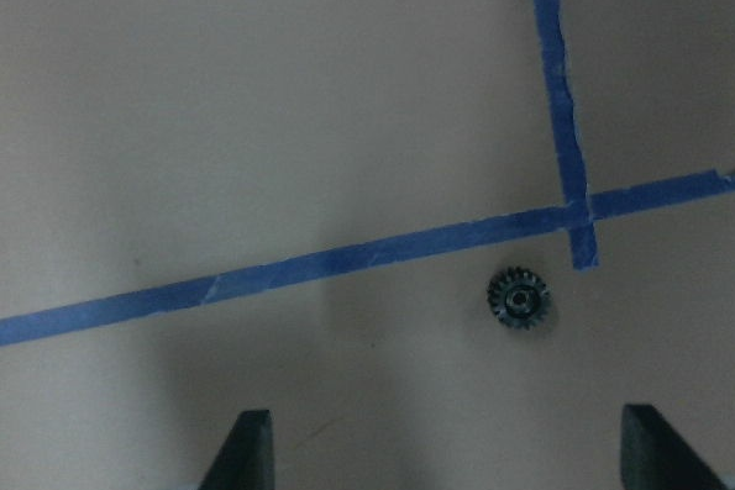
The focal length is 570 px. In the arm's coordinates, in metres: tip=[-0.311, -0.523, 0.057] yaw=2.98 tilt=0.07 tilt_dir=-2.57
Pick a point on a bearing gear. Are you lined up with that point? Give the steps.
Bearing gear: at (516, 291)
Going straight down, the gripper lands at: (425, 355)
Gap right in the picture ≈ 0.035 m
Gap up in the picture ≈ 0.024 m
Picture right, in the arm's axes = (cos(yaw), sin(yaw)) = (cos(2.98), sin(2.98)) = (-0.987, 0.161)
Picture up, in the arm's axes = (-sin(yaw), cos(yaw)) = (-0.161, -0.987)
Move = gap right × picture right + gap up × picture up = 0.035 × (-0.987, 0.161) + 0.024 × (-0.161, -0.987) = (-0.038, -0.018) m
Target = tip + move = (-0.311, -0.523) + (-0.038, -0.018) = (-0.349, -0.541) m
Distance to move = √((-0.038)² + (-0.018)²) = 0.042 m
Lined up (within 0.02 m)? 0.042 ≥ 0.02, so no
